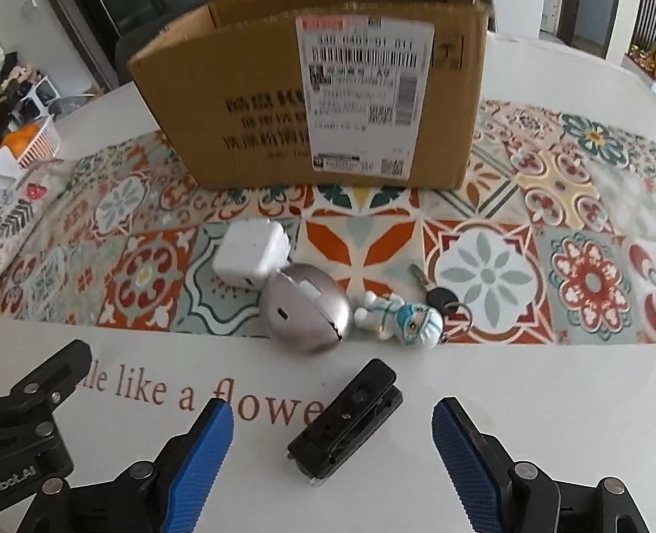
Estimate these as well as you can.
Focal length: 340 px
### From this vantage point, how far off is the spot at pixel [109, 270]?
28cm

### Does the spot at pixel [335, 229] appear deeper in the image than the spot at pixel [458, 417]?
yes

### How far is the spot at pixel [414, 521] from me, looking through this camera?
14cm

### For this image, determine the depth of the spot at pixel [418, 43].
15cm

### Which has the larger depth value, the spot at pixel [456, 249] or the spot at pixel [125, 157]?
the spot at pixel [125, 157]

